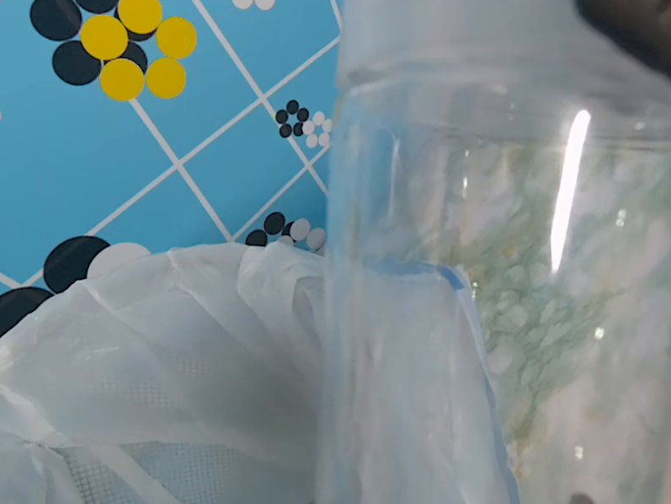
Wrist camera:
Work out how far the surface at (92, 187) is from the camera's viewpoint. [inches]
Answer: Looks like 20.8 in.
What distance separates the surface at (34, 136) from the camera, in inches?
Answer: 19.3 in or so.
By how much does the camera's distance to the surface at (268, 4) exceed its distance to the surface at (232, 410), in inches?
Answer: That's about 7.0 in.
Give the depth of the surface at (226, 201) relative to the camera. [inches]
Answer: 23.9 in, roughly.
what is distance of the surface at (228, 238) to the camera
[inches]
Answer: 24.7 in, roughly.
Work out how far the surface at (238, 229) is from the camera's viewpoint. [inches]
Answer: It's 24.8 in away.
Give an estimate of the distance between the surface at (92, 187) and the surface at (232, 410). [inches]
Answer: Close to 10.2 in.
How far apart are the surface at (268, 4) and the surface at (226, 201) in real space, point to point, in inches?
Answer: It comes to 7.4 in.
